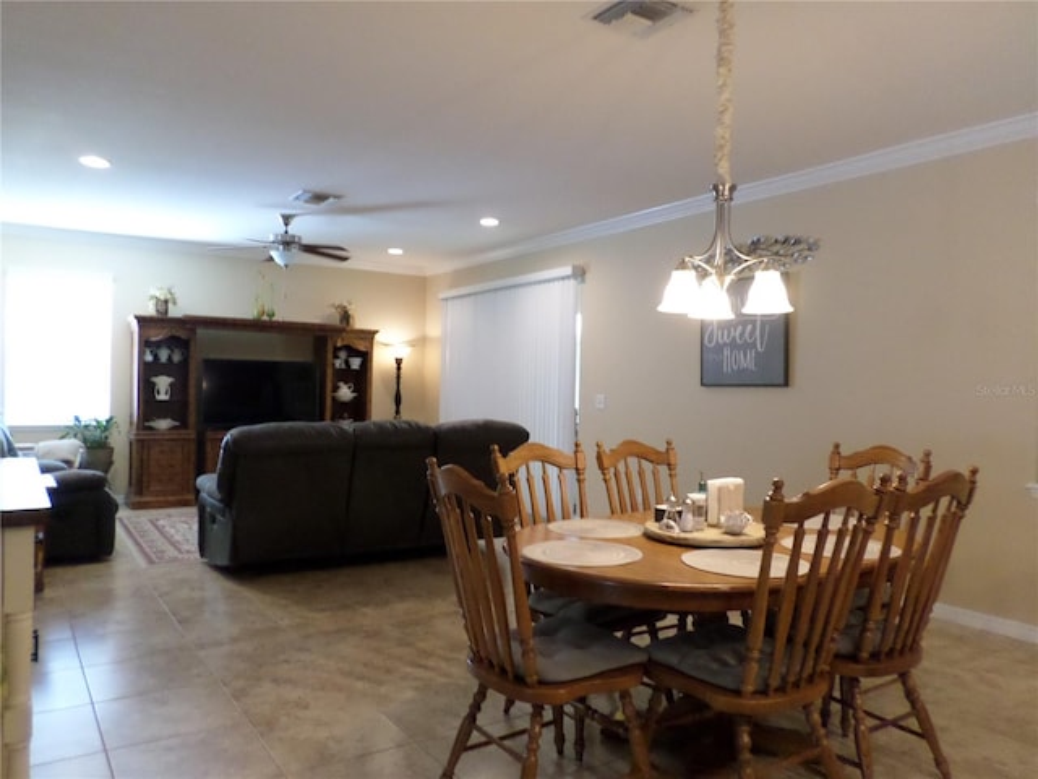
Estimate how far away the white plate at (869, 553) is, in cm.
241.3
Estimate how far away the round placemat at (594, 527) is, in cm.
270.7
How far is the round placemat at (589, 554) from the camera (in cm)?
228.7
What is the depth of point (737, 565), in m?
2.201
